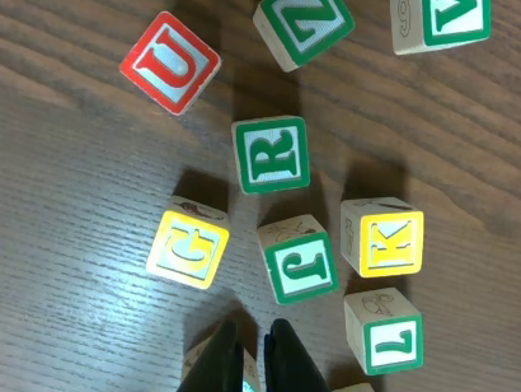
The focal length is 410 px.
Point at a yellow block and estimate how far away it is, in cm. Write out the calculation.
Location: (390, 246)
Edge pixels: (360, 244), (422, 244)
Apparent span = 422 - 360 = 62 px
Physical span: about 3.0 cm
Distance = focal length * physical span / apparent span = 410 * 3.0 / 62 = 19.8 cm
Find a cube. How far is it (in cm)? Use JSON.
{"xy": [441, 0], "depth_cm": 16.8}
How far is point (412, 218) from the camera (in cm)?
18.7
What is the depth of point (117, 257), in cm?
21.0
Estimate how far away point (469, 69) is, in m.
0.21
